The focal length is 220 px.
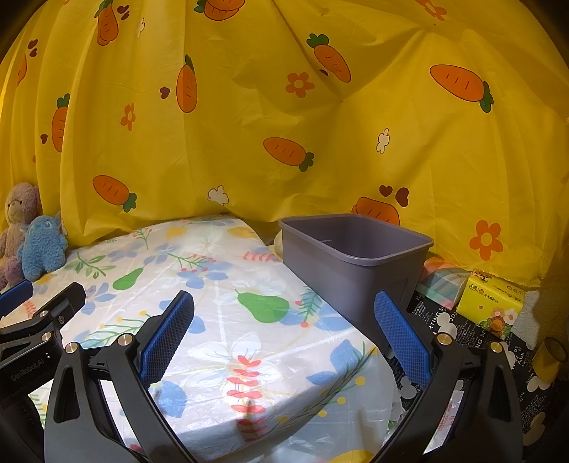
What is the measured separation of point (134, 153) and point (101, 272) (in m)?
0.33

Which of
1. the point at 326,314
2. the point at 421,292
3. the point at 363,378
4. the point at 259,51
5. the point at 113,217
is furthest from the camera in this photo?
the point at 113,217

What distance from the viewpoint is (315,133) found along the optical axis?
2.069ft

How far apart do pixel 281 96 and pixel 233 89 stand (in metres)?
0.15

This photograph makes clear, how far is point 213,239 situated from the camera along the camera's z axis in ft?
1.62

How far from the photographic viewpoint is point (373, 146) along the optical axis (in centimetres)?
52.5

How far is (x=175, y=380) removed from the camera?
17.7 cm

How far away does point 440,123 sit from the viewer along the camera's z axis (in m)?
0.34

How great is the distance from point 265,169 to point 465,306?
2.098 ft

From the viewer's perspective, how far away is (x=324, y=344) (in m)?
0.23

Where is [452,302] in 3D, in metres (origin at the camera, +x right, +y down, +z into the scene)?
(0.346, 0.142, 0.333)

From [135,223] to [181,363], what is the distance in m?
0.53

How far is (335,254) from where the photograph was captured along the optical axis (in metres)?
0.27

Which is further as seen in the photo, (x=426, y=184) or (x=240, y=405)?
(x=426, y=184)

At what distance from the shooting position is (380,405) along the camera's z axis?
19.0cm

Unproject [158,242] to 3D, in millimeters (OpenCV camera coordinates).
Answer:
(-317, 24, 498)

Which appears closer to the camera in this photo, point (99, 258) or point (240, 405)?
point (240, 405)

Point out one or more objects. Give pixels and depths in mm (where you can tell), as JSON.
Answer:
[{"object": "yellow carrot-print curtain", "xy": [285, 124], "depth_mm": 605}, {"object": "grey plastic bin", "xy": [350, 256]}, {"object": "pastel checked packet", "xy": [445, 285], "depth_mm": 350}, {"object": "yellow roll", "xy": [549, 360]}, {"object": "yellow tissue pack", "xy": [493, 303]}]
